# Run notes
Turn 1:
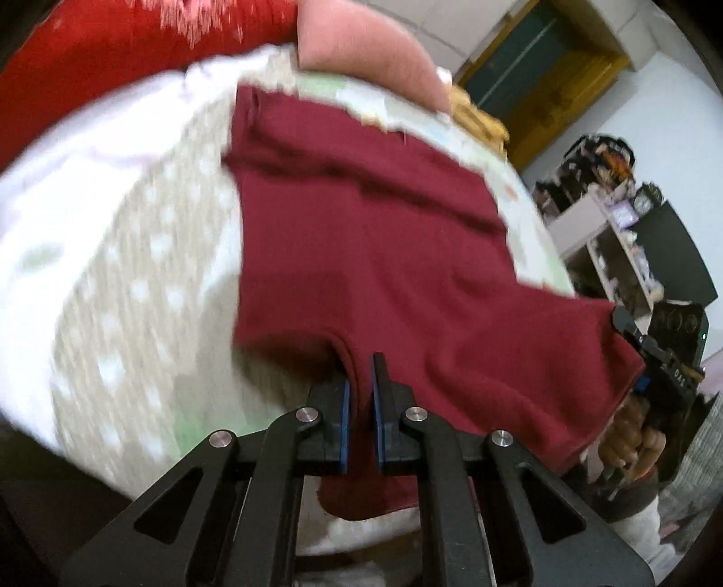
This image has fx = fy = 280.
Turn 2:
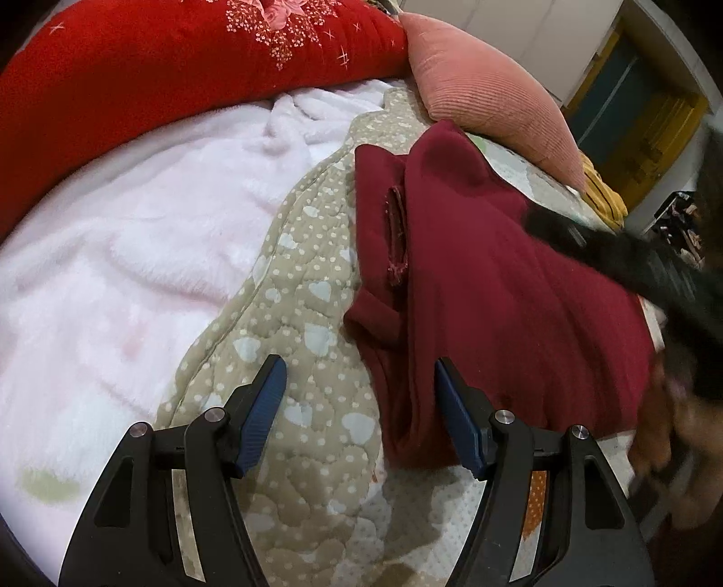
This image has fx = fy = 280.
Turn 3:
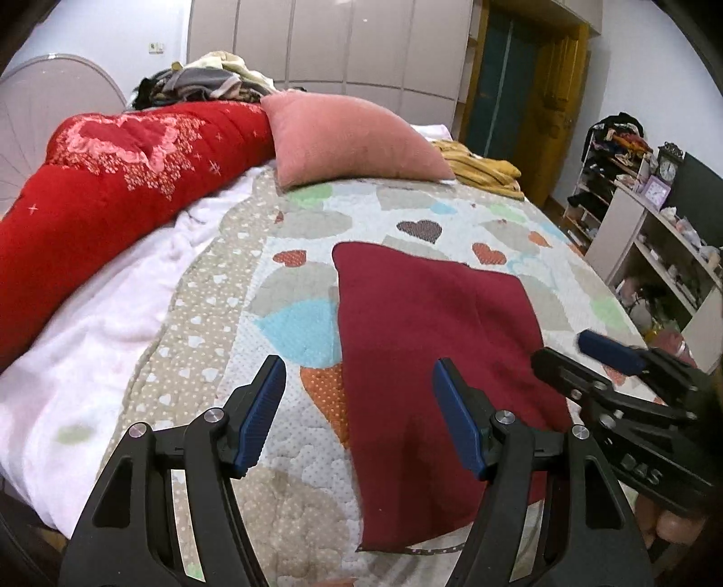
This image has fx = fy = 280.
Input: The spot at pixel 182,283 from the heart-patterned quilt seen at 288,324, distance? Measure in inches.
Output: 5.8
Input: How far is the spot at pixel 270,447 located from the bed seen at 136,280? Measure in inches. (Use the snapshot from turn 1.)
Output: 6.2
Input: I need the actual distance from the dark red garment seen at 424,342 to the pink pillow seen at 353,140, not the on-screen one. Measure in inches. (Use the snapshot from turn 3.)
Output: 17.7
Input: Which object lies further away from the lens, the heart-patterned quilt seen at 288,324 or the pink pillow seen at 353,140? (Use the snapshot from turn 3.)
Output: pink pillow
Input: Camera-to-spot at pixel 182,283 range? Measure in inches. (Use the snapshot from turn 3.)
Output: 11.1
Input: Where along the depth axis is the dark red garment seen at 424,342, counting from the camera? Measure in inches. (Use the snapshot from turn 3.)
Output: 7.9
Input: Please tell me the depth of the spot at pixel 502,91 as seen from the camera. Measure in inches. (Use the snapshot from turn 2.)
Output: 11.5
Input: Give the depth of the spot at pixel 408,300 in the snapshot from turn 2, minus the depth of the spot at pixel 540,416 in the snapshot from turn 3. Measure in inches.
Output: -1.5
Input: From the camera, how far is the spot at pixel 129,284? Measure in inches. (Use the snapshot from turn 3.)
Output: 11.3
